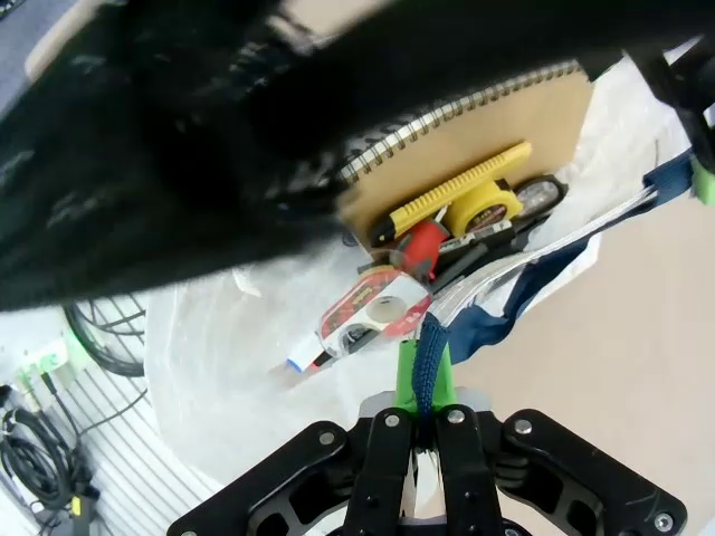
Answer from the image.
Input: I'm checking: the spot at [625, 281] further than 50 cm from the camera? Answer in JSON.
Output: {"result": false}
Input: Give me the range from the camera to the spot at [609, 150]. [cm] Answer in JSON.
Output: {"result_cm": 35.8}
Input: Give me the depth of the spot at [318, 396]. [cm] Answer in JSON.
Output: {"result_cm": 38.7}
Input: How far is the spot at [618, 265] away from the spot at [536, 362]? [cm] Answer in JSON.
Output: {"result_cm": 13.6}
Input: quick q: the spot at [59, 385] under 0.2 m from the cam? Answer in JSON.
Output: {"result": false}
